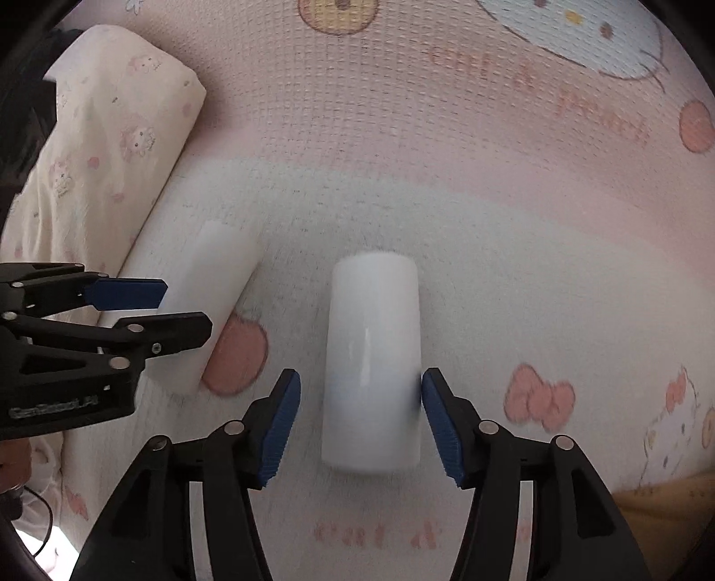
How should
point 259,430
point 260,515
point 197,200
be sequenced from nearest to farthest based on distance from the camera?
point 259,430
point 260,515
point 197,200

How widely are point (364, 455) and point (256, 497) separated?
0.07 metres

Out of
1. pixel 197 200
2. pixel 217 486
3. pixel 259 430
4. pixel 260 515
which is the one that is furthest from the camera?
pixel 197 200

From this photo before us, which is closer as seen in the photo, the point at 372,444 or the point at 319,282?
the point at 372,444

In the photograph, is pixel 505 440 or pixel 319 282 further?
pixel 319 282

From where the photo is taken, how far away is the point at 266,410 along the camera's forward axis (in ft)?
0.28

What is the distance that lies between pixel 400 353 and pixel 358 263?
46 millimetres

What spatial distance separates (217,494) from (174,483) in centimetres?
1.8

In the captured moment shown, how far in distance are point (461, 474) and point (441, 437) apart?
22 millimetres

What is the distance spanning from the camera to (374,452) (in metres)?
0.10

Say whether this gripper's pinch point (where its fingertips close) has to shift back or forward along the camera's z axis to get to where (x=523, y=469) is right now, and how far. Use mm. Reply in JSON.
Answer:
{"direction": "back", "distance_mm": 70}

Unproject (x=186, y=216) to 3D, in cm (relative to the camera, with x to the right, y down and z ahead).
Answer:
(-13.0, -6.3, 17.1)

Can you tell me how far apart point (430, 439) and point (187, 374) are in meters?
0.13

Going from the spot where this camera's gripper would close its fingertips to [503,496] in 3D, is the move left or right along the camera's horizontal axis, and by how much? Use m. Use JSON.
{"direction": "right", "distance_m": 0.034}

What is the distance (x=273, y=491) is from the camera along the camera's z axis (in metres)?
0.11

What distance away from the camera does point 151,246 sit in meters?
0.16

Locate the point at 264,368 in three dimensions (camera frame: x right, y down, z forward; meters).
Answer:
(-0.048, 0.036, 0.133)

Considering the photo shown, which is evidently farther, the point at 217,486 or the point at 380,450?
the point at 380,450

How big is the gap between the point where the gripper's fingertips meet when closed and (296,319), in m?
0.04

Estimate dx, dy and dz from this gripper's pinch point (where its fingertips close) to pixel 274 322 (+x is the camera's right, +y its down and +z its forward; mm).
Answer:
(-46, -24, 12)

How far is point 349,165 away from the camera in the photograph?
0.588 feet

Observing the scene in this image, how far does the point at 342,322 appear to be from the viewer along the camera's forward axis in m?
0.12

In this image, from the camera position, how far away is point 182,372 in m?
0.12

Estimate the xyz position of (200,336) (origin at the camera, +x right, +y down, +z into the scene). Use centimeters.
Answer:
(-7.6, 1.8, 11.6)

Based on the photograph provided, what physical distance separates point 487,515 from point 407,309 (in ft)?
0.30

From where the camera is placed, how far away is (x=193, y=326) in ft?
0.37

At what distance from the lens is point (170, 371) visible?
11.6 centimetres
